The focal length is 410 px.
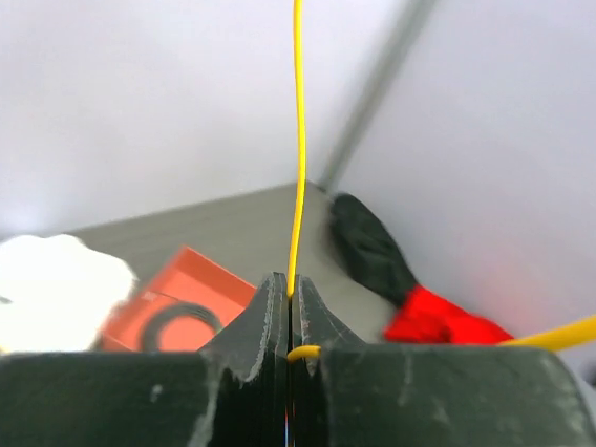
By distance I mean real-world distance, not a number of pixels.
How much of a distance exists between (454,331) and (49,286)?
1.942 ft

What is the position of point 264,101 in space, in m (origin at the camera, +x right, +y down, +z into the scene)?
(-0.057, -0.210, 0.712)

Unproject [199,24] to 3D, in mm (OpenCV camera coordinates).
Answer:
(-128, -259, 538)

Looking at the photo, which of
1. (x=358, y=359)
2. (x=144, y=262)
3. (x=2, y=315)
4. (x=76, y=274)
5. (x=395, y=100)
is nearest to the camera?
(x=358, y=359)

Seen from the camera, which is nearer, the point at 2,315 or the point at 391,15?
the point at 2,315

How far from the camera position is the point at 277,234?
0.811 metres

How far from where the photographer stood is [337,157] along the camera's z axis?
96.0 cm

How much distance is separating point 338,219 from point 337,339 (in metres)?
0.739

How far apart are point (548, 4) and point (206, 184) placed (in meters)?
0.623

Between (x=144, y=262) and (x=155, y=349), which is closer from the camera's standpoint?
(x=155, y=349)

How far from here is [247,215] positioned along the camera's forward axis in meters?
0.820

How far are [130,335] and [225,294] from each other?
0.504 ft

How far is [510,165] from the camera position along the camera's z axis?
70.8cm

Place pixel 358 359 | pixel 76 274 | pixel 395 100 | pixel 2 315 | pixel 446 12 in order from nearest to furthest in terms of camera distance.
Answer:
pixel 358 359
pixel 2 315
pixel 76 274
pixel 446 12
pixel 395 100

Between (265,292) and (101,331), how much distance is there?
0.461m

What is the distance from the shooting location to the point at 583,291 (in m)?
0.666

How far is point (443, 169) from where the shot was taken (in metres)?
0.798

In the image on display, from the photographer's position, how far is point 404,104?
827mm

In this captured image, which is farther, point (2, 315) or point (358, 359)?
point (2, 315)

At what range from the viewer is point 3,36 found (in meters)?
0.415

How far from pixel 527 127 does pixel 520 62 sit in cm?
10.4

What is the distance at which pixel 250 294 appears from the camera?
2.072ft

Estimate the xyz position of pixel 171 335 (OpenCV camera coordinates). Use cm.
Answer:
(-17.8, 15.8, 57.6)
